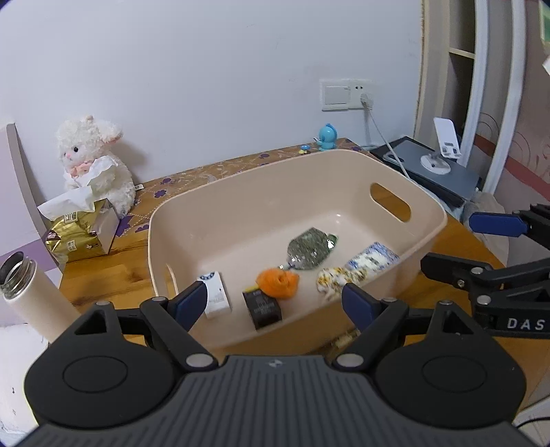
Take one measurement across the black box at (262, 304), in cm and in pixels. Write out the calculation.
Actual size ≈ 3.2 cm
Edge pixels: (248, 310), (276, 300)
Size in the image = √((276 − 248)² + (310 − 300)²) = 30 px
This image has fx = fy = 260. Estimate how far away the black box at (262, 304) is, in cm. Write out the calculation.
Depth = focal length × actual size / size in the image = 260 × 3.2 / 30 = 27.7 cm
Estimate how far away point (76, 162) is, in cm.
37.6
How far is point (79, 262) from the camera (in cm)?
37.3
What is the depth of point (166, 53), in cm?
41.6
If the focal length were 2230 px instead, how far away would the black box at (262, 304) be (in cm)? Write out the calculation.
Depth = focal length × actual size / size in the image = 2230 × 3.2 / 30 = 237.9 cm
